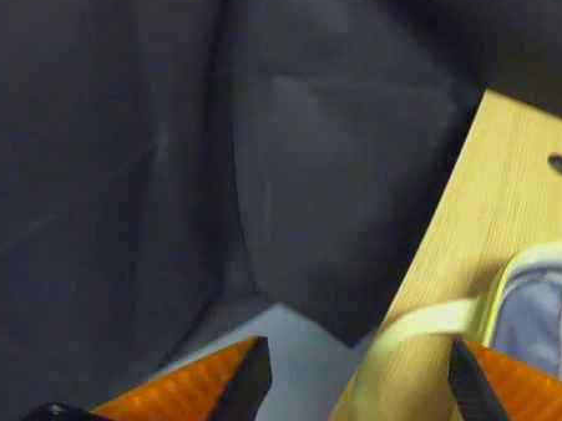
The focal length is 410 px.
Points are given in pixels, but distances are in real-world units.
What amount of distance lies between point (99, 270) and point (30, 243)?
14.3cm

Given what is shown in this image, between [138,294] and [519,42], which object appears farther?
[138,294]

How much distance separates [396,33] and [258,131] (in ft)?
0.956

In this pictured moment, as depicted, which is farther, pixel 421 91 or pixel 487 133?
pixel 421 91

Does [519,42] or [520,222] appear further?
[519,42]

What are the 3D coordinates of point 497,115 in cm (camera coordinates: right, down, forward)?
(32.0, -16.1, 51.4)

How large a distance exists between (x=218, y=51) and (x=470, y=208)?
0.422 metres

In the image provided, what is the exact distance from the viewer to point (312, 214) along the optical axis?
0.774 meters

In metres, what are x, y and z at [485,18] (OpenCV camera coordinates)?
(0.276, -0.308, 0.443)

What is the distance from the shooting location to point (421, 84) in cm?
58.4

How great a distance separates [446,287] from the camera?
0.303 meters

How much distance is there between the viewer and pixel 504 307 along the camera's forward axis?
25.0cm

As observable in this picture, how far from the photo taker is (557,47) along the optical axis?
0.413 metres

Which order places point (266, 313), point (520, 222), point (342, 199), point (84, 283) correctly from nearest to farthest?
point (520, 222) → point (84, 283) → point (342, 199) → point (266, 313)

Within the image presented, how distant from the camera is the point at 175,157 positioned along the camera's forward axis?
550mm

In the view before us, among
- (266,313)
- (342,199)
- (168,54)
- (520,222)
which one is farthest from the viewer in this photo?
(266,313)

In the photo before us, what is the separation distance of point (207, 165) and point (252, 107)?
0.419 feet

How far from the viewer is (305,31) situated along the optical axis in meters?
0.543

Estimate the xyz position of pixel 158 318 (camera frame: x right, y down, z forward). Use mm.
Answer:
(-244, 236, 727)

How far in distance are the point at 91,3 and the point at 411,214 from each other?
26.43 inches

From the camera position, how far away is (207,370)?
0.120 meters

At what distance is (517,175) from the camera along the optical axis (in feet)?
1.357

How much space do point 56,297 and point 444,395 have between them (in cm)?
52.2
